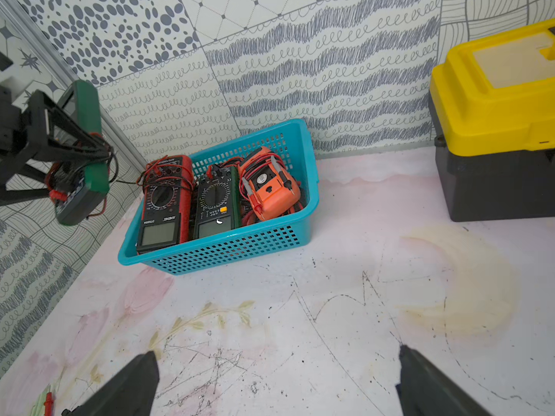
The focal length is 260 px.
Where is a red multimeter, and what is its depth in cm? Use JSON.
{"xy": [167, 176], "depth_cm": 47.4}
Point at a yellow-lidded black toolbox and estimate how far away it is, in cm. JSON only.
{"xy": [538, 91], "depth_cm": 23.8}
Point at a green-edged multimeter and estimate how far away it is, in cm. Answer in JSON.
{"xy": [219, 212], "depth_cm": 45.6}
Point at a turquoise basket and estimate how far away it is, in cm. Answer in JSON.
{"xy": [272, 232], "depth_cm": 39.4}
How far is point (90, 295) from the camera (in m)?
0.565
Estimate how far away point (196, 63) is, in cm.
54.5
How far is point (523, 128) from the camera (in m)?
0.250
